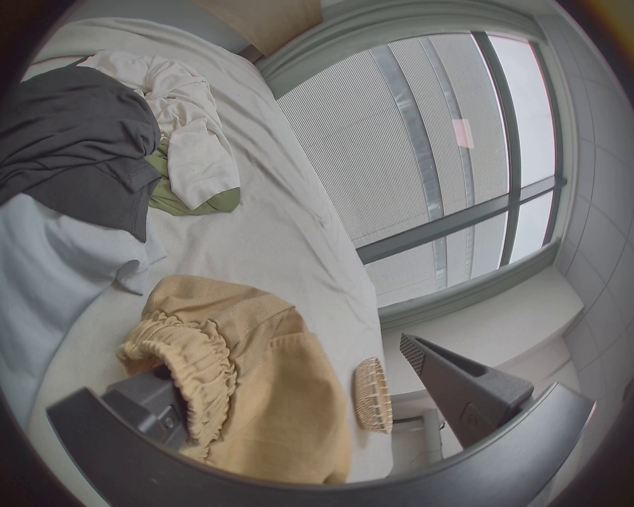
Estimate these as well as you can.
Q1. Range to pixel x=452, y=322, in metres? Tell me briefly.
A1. The camera is separated from pixel x=452, y=322 by 1.546 m.

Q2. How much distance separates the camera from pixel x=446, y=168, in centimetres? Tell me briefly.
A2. In this image, the depth of pixel x=446, y=168 is roughly 100.1 cm.

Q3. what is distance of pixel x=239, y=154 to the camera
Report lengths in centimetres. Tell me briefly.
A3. Along the camera's viewing axis, pixel x=239, y=154 is 33.3 cm out.

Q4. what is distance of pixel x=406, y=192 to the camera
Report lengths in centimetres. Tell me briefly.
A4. The range from the camera to pixel x=406, y=192 is 116.3 cm.

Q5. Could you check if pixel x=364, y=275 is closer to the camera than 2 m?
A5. Yes.

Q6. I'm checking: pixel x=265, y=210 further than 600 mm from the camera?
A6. No.

